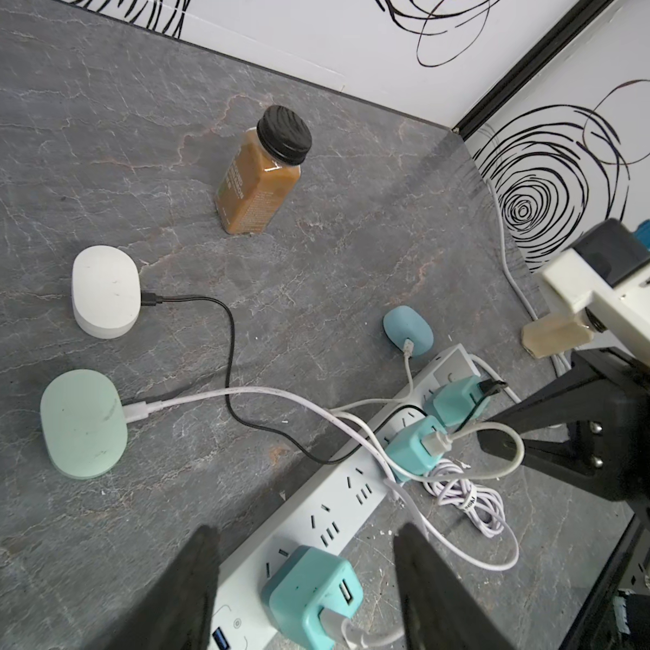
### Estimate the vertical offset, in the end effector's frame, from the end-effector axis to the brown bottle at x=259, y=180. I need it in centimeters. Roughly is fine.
up: 6 cm

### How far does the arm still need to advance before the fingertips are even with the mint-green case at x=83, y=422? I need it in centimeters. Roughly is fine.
10 cm

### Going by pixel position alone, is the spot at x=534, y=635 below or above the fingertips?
below

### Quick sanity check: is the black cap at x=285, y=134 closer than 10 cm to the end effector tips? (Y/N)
N

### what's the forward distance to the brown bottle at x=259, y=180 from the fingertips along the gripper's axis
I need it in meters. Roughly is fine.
0.25 m

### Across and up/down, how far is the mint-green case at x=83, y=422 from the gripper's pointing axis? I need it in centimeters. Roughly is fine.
left: 13 cm and down: 5 cm

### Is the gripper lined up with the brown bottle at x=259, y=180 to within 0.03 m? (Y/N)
N

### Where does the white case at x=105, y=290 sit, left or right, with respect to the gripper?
left

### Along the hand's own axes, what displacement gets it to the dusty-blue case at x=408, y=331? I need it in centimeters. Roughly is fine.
right: 11 cm, down: 10 cm and forward: 30 cm

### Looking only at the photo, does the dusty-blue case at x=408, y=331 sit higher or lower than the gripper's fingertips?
higher

